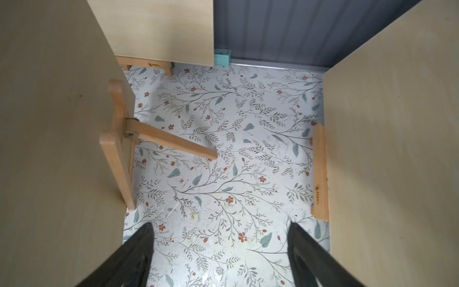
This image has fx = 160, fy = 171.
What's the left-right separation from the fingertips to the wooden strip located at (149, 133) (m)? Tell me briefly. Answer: Should be 0.112 meters left.
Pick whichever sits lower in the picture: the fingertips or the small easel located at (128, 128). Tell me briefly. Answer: The fingertips are lower in the picture.
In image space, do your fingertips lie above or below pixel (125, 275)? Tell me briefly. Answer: The fingertips appear above pixel (125, 275) in the picture.
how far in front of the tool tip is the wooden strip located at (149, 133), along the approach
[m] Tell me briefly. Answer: Still 0.159 meters.
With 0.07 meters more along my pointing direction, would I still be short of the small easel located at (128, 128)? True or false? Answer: true
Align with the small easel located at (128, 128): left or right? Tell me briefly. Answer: Going by the photo, left.
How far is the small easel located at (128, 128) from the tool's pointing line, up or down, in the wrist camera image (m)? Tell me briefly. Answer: Offset is 0.002 meters up.
